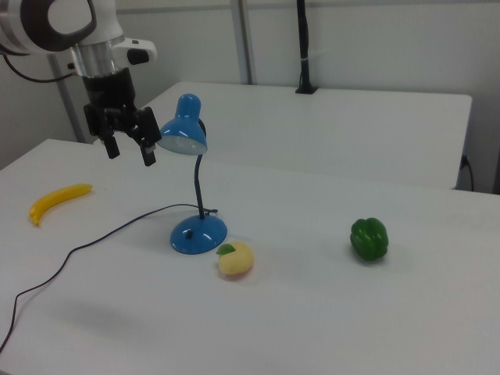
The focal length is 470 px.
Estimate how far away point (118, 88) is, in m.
0.757
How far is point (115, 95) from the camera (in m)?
0.759
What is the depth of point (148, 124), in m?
0.777
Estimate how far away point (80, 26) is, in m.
0.654
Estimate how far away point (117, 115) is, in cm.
79.5
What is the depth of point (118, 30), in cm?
73.3
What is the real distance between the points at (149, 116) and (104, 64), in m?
0.106
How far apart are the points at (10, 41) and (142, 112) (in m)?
0.210
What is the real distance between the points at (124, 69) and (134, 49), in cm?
6.5
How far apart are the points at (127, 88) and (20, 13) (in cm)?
20.1
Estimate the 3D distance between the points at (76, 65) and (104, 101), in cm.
6.8
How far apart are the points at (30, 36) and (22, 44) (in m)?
0.027
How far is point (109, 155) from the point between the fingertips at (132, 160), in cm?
4.7
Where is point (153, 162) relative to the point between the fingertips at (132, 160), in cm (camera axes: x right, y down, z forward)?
4.3, 0.5, -2.4
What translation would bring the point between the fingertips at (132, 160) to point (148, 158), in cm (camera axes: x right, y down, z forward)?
3.8, -0.2, -3.9
